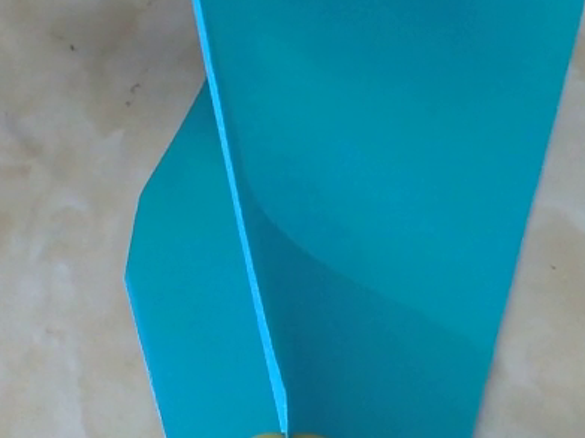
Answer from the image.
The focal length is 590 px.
Seen from the camera, pixel (x=328, y=90) lies at a depth of 13.5 centimeters.
Of pixel (x=14, y=35) and pixel (x=286, y=274), the camera is farther from pixel (x=14, y=35).
Looking through the camera, pixel (x=455, y=393) is about 11.8 centimeters away.
The Euclidean distance from pixel (x=286, y=274) to pixel (x=455, y=393) measures 4.2 centimeters.
The Euclidean distance from pixel (x=14, y=35) to pixel (x=347, y=366) measures 17.8 centimeters.
Pixel (x=347, y=366) is at a depth of 11.8 centimeters.
